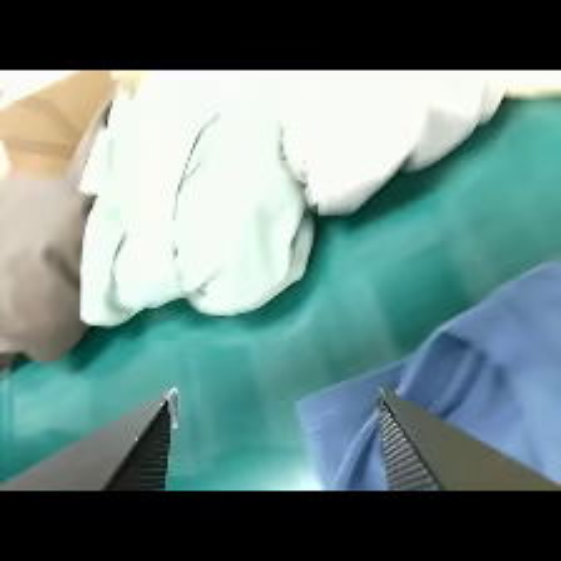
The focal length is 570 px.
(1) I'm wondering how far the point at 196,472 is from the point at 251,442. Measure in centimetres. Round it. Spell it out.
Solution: Four centimetres.
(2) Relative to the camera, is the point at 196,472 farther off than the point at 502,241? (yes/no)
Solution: Yes.
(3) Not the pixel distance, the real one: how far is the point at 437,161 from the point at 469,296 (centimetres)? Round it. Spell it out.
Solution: Nine centimetres.
